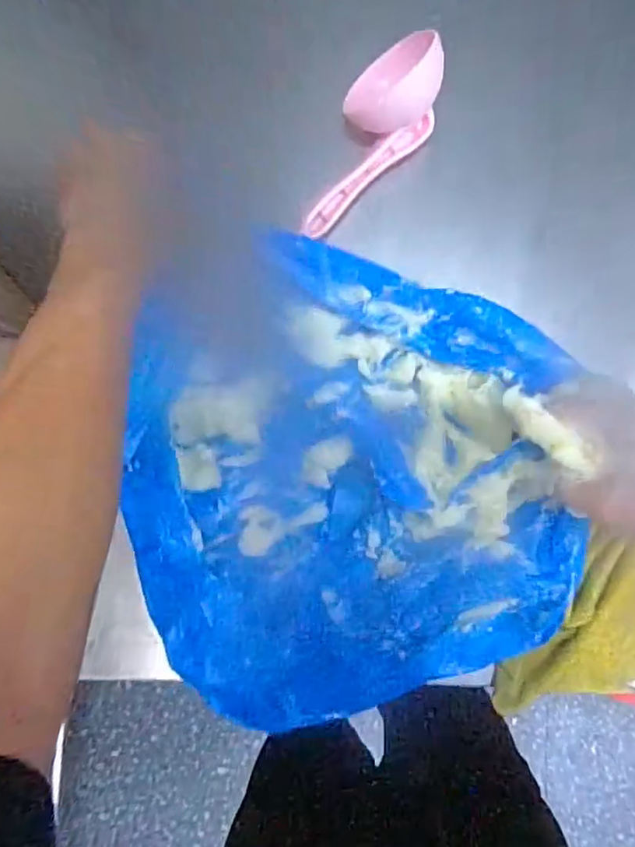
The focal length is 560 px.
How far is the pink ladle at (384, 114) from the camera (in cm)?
49.7
